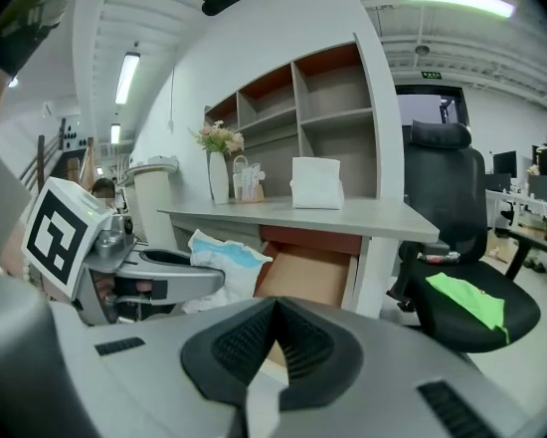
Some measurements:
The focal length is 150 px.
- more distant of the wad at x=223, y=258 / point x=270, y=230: point x=270, y=230
